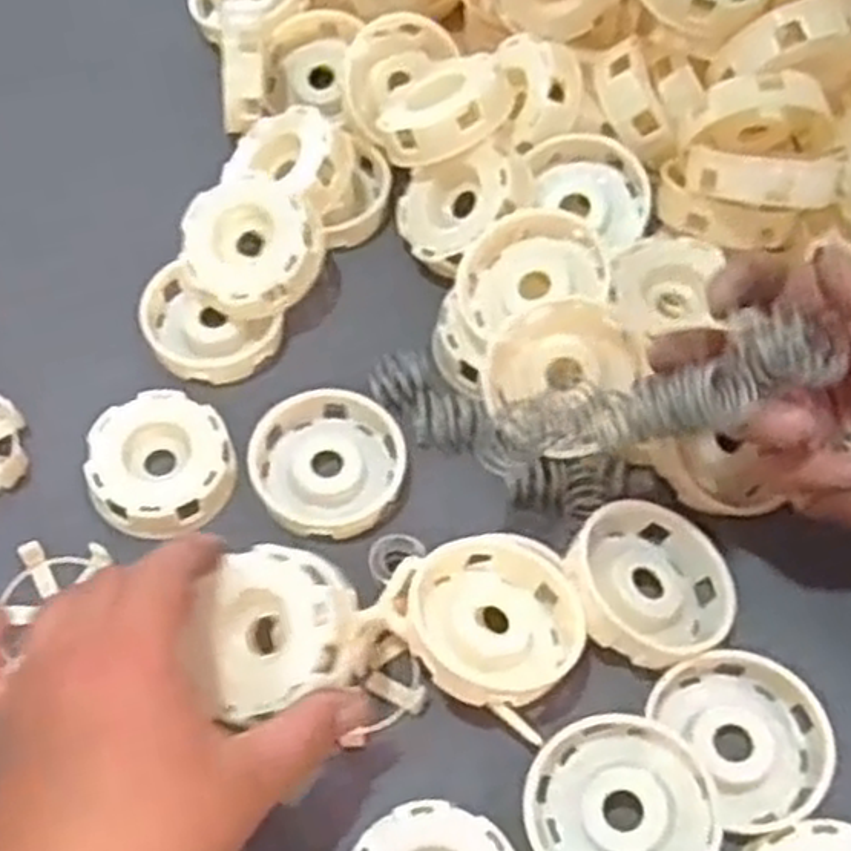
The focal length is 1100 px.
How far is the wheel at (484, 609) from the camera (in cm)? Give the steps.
Edge pixels: (402, 620), (585, 620)
True span ≈ 7.2 cm
Span in pixels = 585 - 402 = 183 px
Depth = focal length × true span / span in pixels = 1100 × 7.2 / 183 = 43.3 cm
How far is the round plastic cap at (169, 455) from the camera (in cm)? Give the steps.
Edge pixels: (82, 466), (237, 465)
True span ≈ 7.0 cm
Span in pixels = √((237 - 82)² + (466 - 465)²) = 155 px
Depth = focal length × true span / span in pixels = 1100 × 7.0 / 155 = 49.7 cm
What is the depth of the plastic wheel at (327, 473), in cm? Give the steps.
Edge pixels: (246, 464), (408, 464)
True span ≈ 7.3 cm
Span in pixels = 408 - 246 = 162 px
Depth = focal length × true span / span in pixels = 1100 × 7.3 / 162 = 49.6 cm
